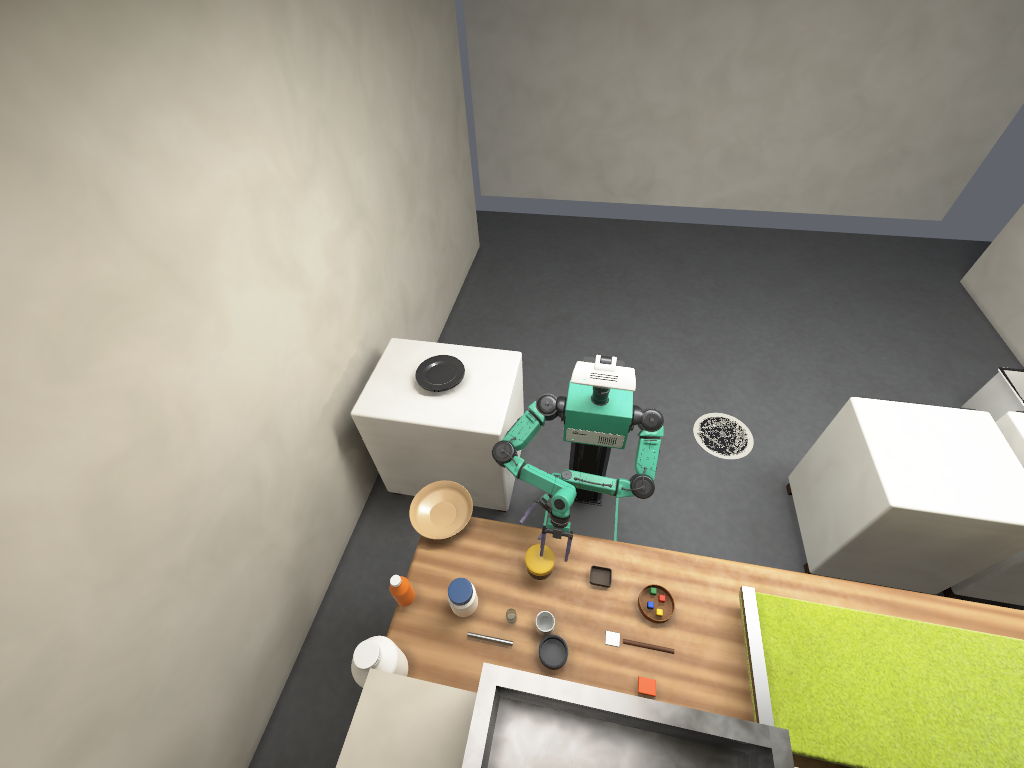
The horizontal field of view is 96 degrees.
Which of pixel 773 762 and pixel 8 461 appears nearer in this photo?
pixel 773 762

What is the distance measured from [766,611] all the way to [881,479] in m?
0.90

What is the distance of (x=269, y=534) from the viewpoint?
2.02m

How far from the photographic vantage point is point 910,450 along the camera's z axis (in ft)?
6.70

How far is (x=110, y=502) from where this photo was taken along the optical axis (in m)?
1.31

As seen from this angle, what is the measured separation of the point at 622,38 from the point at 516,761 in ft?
17.23

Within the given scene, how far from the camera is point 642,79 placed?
14.588 ft

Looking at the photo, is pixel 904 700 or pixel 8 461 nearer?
pixel 8 461

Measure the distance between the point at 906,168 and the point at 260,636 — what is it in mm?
6494

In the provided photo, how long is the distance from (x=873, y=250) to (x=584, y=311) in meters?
3.03

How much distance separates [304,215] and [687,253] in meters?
3.79

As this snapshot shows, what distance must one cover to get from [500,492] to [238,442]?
4.449 feet

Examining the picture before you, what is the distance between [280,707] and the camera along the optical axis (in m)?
2.21

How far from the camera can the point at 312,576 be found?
240.3 centimetres

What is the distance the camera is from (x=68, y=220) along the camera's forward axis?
1.12 m

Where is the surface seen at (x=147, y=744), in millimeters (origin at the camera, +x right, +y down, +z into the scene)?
(-1206, 1193, 1524)

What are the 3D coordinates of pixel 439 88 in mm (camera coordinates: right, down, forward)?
(-519, -2115, 3296)

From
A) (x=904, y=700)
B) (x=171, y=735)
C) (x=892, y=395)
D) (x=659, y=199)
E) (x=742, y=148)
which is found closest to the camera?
(x=904, y=700)

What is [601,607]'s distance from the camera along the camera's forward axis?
1.66m

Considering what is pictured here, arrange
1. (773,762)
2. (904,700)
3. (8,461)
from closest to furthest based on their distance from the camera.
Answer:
(773,762) < (8,461) < (904,700)

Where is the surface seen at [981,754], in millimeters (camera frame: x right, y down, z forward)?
(1309, 1033, 1284)

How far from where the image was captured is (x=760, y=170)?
483.3 cm
